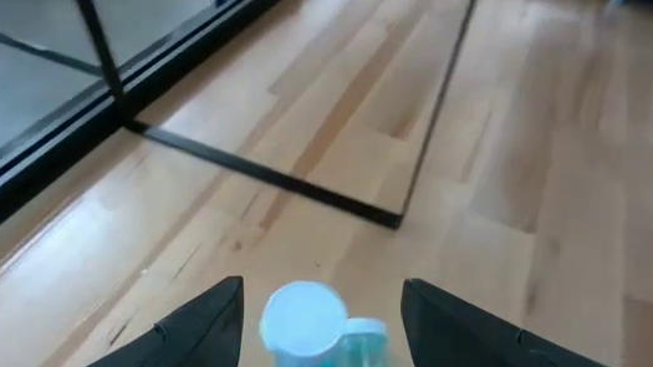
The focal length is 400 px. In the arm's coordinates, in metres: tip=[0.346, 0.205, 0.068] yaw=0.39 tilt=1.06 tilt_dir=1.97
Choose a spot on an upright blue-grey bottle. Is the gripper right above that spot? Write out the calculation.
Upright blue-grey bottle: pixel (301, 336)
Spot straight below the gripper: (328, 329)
Offset right in the image ≈ -0.007 m
Offset up in the image ≈ -0.002 m
Image right, in the arm's axes = (cos(yaw), sin(yaw)) = (cos(0.39), sin(0.39)) = (0.925, 0.380)
Image up, in the arm's axes = (-sin(yaw), cos(yaw)) = (-0.380, 0.925)
Move = offset right × image right + offset up × image up = -0.007 × (0.925, 0.380) + (-0.002) × (-0.380, 0.925) = (-0.006, -0.005) m
New position = tip + move = (0.346, 0.205) + (-0.006, -0.005) = (0.340, 0.200) m
Length of the move = √((-0.006)² + (-0.005)²) = 0.008 m
Lined up (within 0.02 m)? 0.008 < 0.02, so yes
